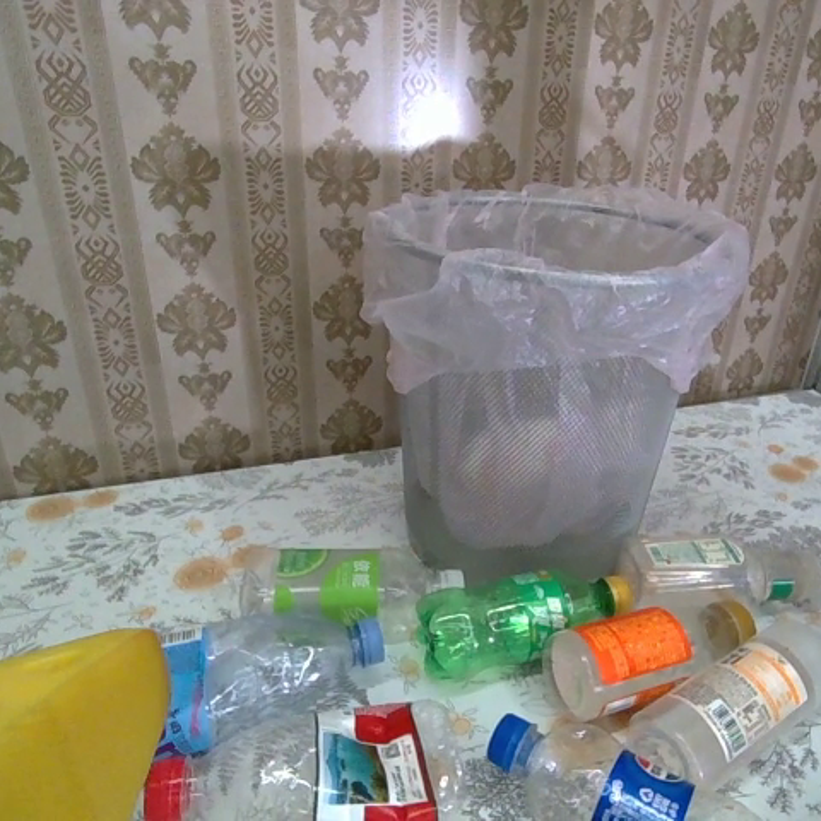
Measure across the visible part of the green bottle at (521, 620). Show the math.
Actual size: about 16.3 cm
Edges: (419, 641), (632, 598)
Size in pixels = sqrt((632 - 419)^2 + (641 - 598)^2) = 217 px
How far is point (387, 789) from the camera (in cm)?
36.1
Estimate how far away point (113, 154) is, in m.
0.533
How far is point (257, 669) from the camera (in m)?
0.421
